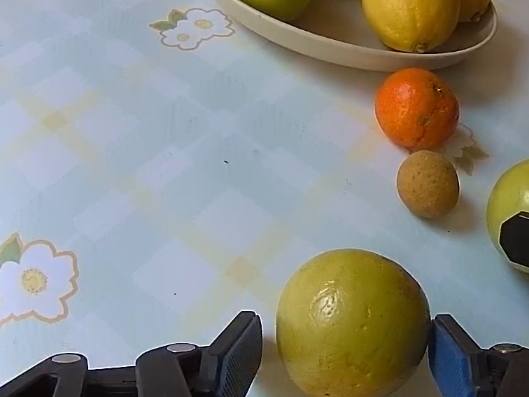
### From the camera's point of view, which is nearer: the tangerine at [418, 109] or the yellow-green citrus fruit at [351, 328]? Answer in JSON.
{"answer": "yellow-green citrus fruit"}

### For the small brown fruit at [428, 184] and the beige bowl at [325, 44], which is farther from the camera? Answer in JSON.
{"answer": "beige bowl"}

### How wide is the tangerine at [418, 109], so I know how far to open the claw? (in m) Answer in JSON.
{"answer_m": 0.040}

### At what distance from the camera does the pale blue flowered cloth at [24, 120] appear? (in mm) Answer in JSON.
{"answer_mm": 199}

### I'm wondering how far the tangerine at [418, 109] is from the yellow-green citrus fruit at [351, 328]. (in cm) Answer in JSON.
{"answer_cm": 12.8}

